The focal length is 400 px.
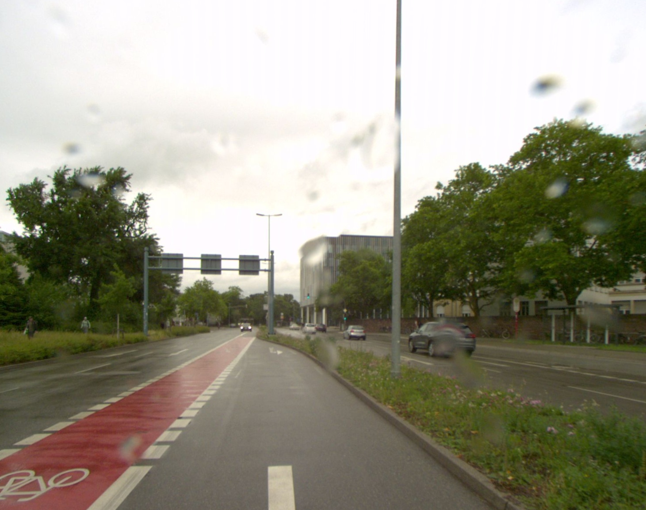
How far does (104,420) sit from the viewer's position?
6420 millimetres

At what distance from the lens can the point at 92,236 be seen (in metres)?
39.2

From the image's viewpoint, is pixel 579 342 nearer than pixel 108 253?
Yes

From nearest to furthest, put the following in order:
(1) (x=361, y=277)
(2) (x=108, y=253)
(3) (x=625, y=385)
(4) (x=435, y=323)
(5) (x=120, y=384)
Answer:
(5) (x=120, y=384) < (3) (x=625, y=385) < (2) (x=108, y=253) < (4) (x=435, y=323) < (1) (x=361, y=277)

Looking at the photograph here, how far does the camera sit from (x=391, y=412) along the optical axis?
261 inches

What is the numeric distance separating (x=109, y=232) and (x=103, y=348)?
22.4m

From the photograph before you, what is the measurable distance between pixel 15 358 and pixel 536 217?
34.2 metres

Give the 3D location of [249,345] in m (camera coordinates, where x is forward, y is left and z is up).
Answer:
(26.05, 5.00, -6.06)

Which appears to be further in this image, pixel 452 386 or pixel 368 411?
pixel 452 386

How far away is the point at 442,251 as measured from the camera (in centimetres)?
4213

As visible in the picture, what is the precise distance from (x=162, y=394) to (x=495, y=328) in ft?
128

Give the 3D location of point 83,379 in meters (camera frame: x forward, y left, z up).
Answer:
(11.27, 7.40, -3.78)

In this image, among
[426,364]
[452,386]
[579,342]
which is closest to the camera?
[452,386]

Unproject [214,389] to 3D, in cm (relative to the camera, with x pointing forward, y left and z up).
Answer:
(955, 277, -337)

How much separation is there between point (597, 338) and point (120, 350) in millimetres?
34948

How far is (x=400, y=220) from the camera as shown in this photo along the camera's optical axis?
9897mm

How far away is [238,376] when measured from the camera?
38.3ft

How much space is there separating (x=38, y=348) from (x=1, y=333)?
541 inches

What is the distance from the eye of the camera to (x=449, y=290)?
49.7m

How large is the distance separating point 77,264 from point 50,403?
116 ft

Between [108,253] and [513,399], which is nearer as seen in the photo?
[513,399]

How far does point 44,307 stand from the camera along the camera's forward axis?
101 ft

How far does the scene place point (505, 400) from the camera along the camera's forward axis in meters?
6.89
